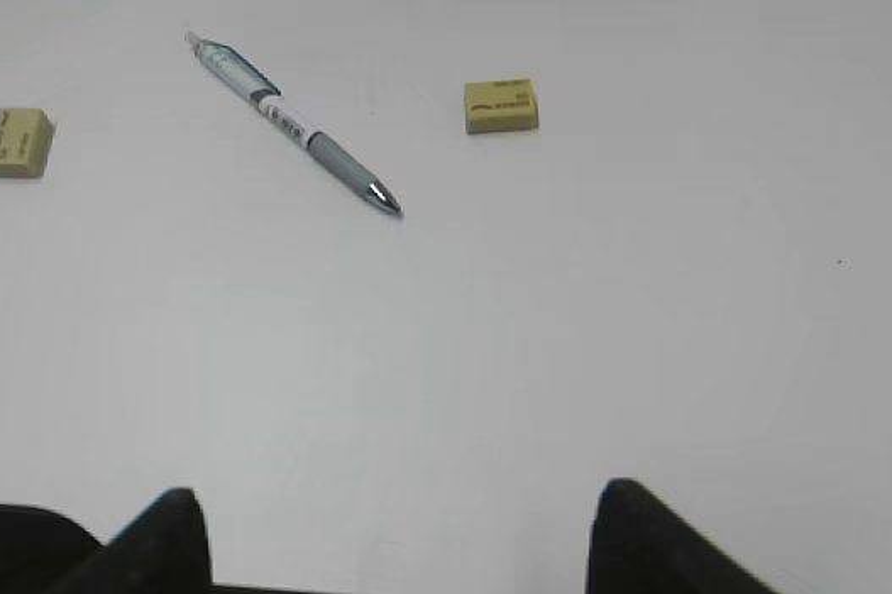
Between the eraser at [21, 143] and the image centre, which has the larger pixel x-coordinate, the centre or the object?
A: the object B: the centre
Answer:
B
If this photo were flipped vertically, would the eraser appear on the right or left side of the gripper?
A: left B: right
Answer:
A
